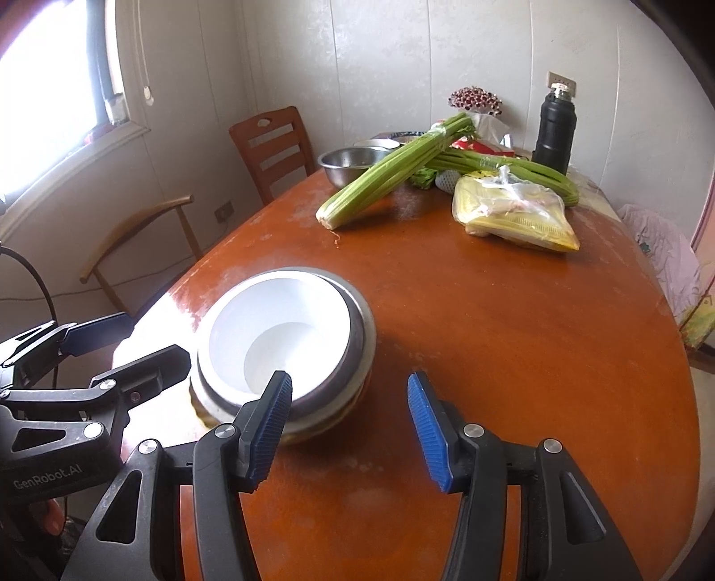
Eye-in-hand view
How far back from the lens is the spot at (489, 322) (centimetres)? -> around 27.5 cm
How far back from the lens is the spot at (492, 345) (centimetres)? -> around 25.6 cm
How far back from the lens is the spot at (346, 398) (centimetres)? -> around 16.3 cm
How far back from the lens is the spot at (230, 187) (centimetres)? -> around 114.9 cm
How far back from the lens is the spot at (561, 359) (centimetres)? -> around 23.2 cm
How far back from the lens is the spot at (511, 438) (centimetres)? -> around 18.8 cm
